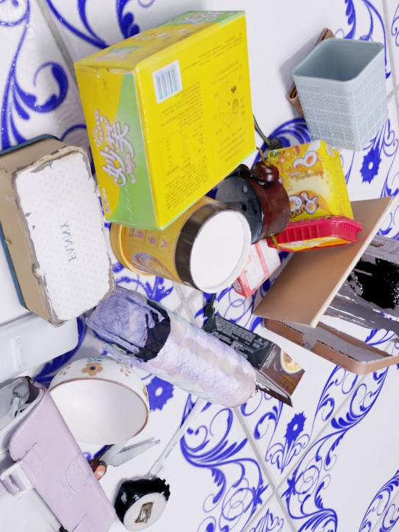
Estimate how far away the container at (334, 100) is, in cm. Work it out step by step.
Edges: (340, 38), (340, 149)
Physical size ≈ 14.1 cm
Size in pixels = 149 − 38 = 111 px
Focal length ≈ 680 px
Distance = focal length × physical size ÷ size in pixels = 680 × 14.1 ÷ 111 = 86.4 cm
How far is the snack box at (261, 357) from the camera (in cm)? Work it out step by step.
Edges: (204, 324), (292, 405)
Physical size ≈ 16.1 cm
Size in pixels = √((292 − 204)² + (405 − 324)²) = 120 px
Distance = focal length × physical size ÷ size in pixels = 680 × 16.1 ÷ 120 = 91.2 cm
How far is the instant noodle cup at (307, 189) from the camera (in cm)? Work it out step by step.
Edges: (313, 140), (313, 249)
Physical size ≈ 13.9 cm
Size in pixels = 249 − 140 = 109 px
Distance = focal length × physical size ÷ size in pixels = 680 × 13.9 ÷ 109 = 86.7 cm
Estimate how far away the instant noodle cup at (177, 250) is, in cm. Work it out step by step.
Edges: (110, 225), (245, 263)
Physical size ≈ 15.3 cm
Size in pixels = √((245 − 110)² + (263 − 225)²) = 140 px
Distance = focal length × physical size ÷ size in pixels = 680 × 15.3 ÷ 140 = 74.3 cm
